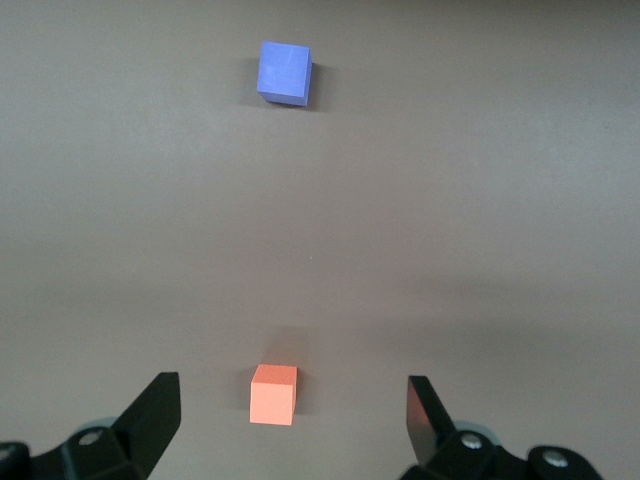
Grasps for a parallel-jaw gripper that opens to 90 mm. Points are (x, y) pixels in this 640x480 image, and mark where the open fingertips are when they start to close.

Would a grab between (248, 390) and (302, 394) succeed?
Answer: Yes

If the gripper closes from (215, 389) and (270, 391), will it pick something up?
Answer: No

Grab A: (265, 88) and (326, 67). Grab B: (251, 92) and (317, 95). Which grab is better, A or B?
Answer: B

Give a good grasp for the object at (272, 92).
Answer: [[255, 73], [316, 80]]

